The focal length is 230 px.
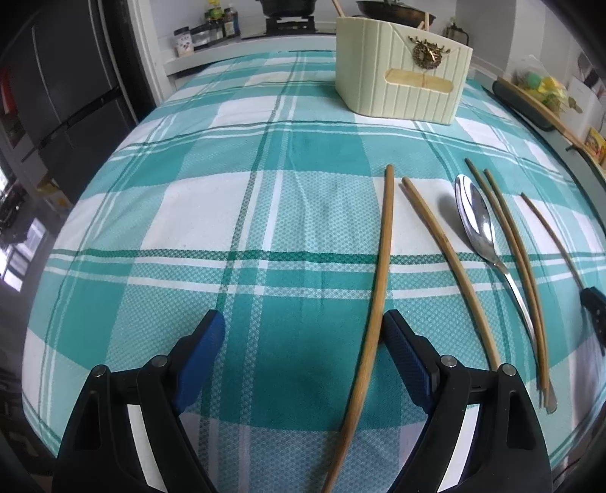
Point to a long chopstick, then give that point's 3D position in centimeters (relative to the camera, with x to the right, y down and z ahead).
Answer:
(381, 266), at (4.6, 0.9, 12.8)

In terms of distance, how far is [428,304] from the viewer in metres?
0.115

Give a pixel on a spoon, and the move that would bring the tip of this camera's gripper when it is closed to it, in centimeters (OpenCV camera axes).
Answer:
(477, 228), offset (11.8, -5.0, -0.8)

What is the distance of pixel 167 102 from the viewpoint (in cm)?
33.1

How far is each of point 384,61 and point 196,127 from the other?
0.230 metres

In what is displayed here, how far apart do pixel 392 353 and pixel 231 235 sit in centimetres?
11.6

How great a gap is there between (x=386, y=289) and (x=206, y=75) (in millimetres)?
608

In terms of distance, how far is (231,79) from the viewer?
0.359m

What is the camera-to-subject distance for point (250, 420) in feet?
0.287

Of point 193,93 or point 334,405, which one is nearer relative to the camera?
point 334,405

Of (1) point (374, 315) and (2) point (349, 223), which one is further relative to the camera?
(2) point (349, 223)

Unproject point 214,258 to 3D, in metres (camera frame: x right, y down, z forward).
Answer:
(-0.053, 0.005, 0.138)

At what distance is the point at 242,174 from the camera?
0.589 ft

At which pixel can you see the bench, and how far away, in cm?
(159, 235), 15.0 cm

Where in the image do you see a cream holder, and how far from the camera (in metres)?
[402,83], 0.194 metres

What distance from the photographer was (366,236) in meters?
0.142

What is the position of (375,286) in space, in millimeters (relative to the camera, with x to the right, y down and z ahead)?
(41, 20, 123)

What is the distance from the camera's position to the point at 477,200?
125 millimetres

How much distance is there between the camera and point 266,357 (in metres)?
0.106

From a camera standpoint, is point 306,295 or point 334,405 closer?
point 334,405

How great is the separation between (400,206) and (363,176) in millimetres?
40
